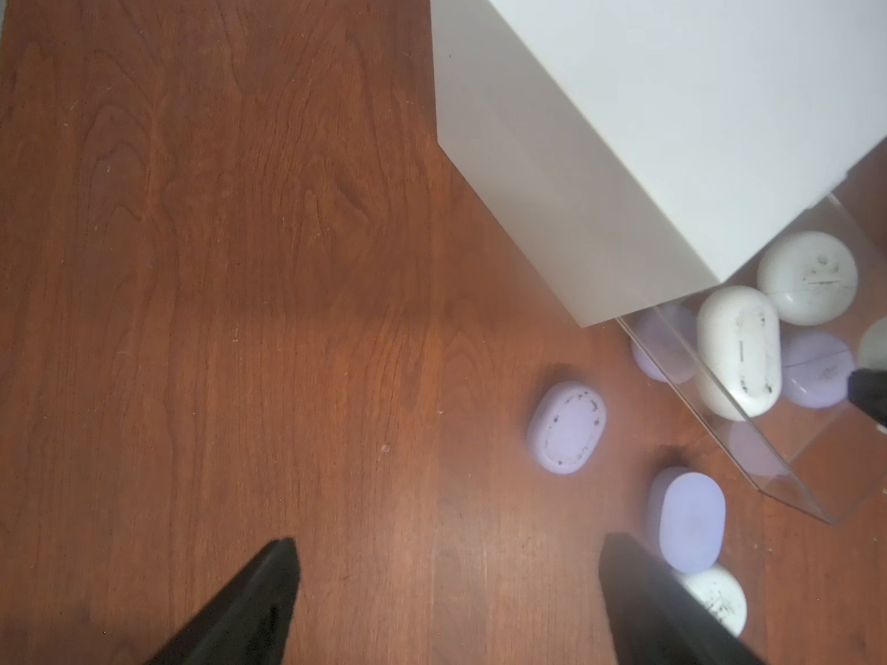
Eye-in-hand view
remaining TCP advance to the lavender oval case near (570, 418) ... 13 cm
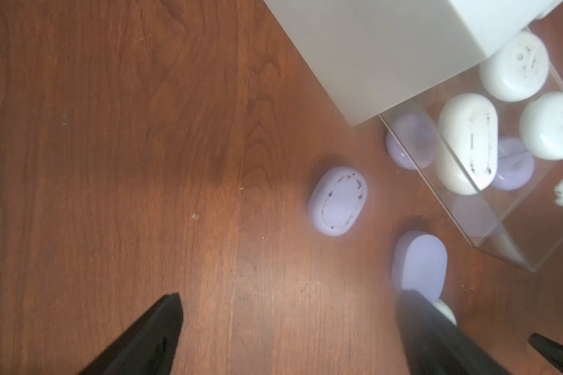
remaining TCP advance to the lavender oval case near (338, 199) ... 11 cm
